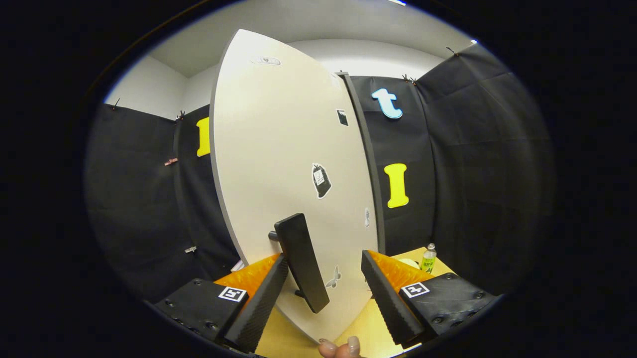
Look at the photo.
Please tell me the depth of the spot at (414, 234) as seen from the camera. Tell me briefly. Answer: Its depth is about 41.1 inches.
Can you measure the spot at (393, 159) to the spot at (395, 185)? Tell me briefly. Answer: About 7.8 inches, straight-line.
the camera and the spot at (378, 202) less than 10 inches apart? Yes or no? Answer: no
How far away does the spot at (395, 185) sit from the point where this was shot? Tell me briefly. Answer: Estimated at 40.1 inches.
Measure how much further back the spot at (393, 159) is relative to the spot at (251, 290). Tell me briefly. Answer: Around 36.5 inches deeper.
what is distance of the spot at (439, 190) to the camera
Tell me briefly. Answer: Its depth is about 38.9 inches.
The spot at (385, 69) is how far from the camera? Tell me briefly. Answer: Roughly 39.4 inches.
